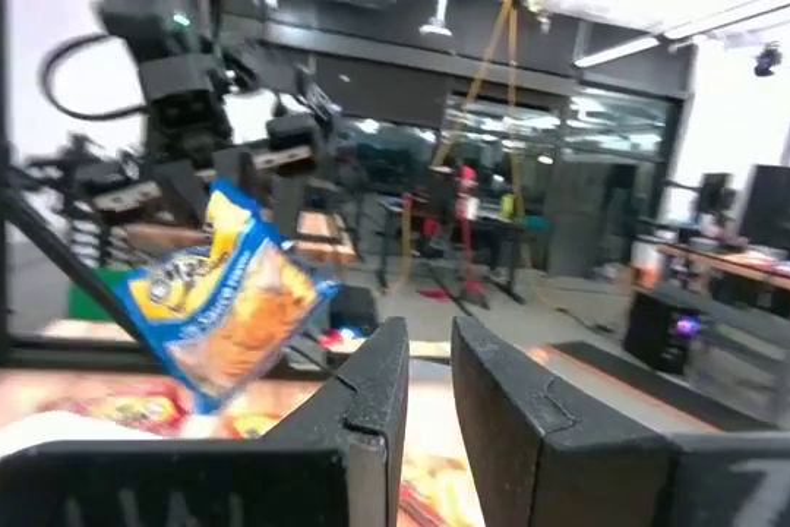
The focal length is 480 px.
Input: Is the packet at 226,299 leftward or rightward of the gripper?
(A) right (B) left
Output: B
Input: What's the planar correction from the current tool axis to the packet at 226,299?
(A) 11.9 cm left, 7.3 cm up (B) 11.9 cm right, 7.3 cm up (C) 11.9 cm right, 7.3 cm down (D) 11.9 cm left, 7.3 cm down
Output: D
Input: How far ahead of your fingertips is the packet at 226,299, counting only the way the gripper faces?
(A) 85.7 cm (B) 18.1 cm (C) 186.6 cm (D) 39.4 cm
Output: B
